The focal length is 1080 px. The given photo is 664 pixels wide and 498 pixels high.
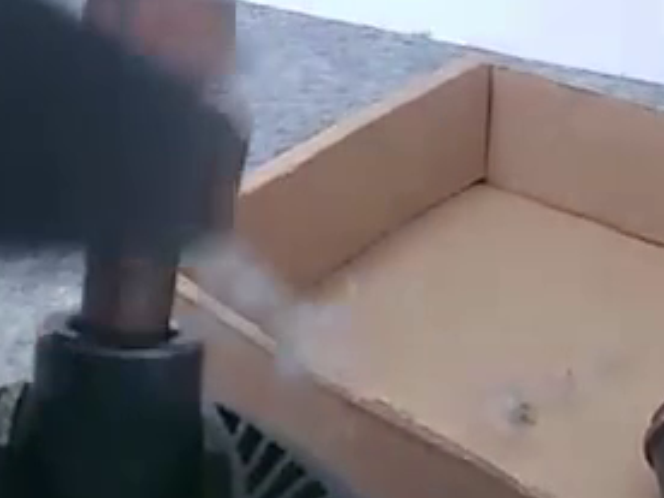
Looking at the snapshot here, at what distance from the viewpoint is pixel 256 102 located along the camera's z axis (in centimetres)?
40.2

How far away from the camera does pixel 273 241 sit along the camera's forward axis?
264mm

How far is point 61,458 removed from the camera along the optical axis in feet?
0.355

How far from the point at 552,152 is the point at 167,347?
24.1cm

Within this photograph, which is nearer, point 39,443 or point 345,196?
point 39,443

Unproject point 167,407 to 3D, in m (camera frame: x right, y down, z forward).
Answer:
(-0.017, 0.016, 0.110)

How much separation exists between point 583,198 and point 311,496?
24.6cm

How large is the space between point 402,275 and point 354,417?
106mm

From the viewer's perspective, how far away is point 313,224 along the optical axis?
0.911 ft

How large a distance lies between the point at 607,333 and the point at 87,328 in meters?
0.202

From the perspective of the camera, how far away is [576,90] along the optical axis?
32.5 cm

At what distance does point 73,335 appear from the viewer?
110 mm

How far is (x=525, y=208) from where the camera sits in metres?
0.340

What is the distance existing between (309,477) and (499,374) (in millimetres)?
170

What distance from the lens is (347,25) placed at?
18.94 inches

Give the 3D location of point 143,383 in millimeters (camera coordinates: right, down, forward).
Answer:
(-19, 14, 108)

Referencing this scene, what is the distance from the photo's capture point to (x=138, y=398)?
0.108 meters

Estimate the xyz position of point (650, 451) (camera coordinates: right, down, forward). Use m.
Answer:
(0.065, 0.042, 0.240)

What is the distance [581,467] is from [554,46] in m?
0.253
